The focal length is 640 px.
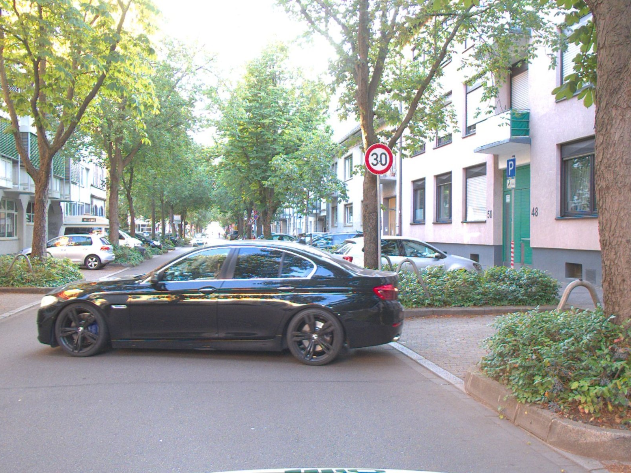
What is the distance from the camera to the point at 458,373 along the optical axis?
719 cm

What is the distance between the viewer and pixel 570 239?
16.6 meters

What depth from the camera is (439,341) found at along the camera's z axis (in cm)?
931

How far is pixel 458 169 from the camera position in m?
24.4

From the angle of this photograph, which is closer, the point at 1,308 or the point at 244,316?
the point at 244,316

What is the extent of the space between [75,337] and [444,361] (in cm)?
462

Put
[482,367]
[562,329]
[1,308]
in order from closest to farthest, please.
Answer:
1. [562,329]
2. [482,367]
3. [1,308]

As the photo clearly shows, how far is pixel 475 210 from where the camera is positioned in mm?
23230

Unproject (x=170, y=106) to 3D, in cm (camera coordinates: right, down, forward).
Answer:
(-661, -566, 2891)

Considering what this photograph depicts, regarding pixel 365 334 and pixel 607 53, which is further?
pixel 365 334

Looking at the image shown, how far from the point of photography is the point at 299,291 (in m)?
7.67

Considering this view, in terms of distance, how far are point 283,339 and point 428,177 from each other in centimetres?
2096

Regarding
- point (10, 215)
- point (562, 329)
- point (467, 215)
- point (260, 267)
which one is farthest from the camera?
point (10, 215)

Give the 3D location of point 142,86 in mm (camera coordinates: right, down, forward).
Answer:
(-5523, -4571, 20232)

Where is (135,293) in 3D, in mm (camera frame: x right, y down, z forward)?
(-2229, 676, 7851)

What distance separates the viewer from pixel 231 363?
7.51 meters

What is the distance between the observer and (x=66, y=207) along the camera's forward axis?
148ft

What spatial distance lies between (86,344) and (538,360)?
212 inches

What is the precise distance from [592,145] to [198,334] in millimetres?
12004

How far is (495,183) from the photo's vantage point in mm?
21239

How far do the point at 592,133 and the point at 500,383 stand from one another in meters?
11.7

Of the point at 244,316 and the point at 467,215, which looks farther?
the point at 467,215

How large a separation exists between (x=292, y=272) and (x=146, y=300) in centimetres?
233
